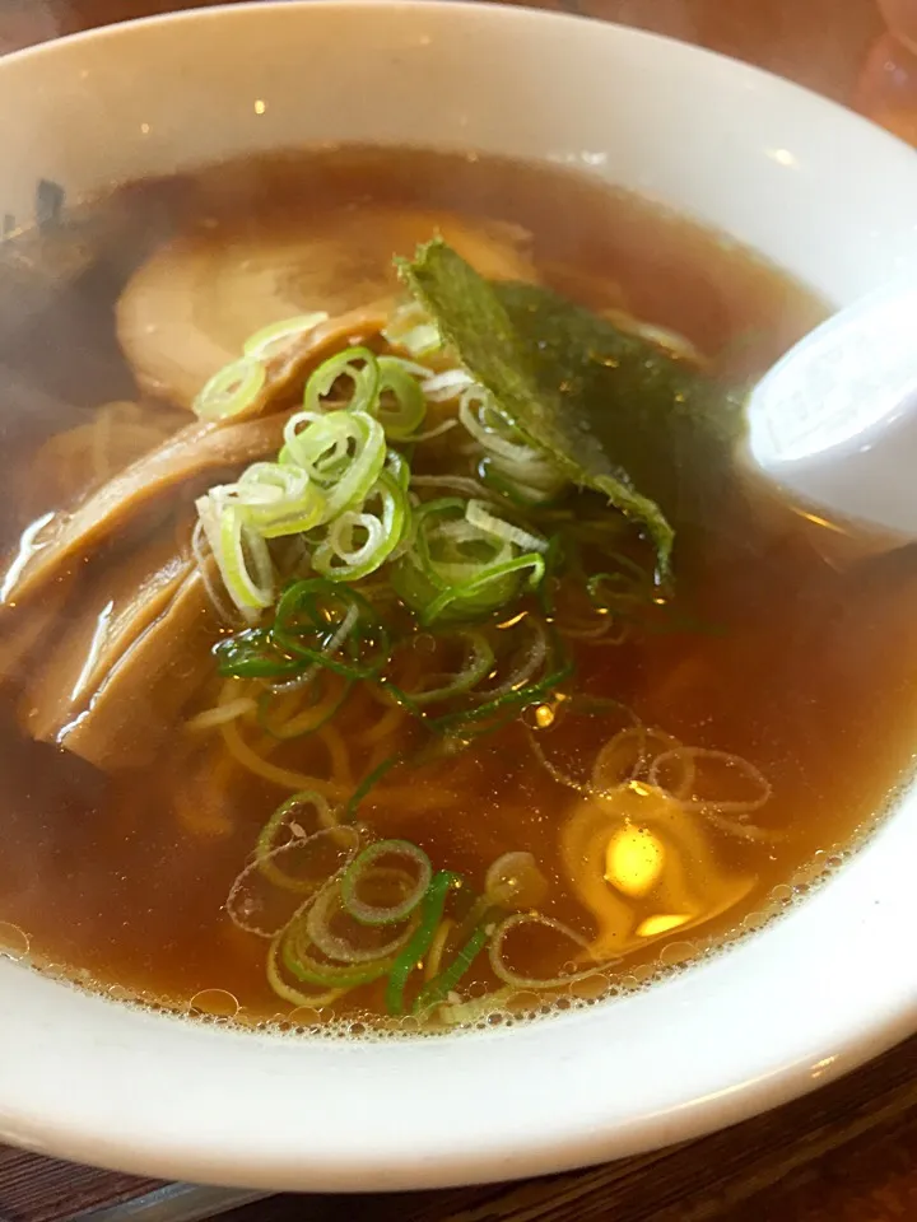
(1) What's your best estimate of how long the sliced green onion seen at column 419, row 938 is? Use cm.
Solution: 2.4 cm
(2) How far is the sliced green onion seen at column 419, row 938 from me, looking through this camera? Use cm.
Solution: 25.8 cm
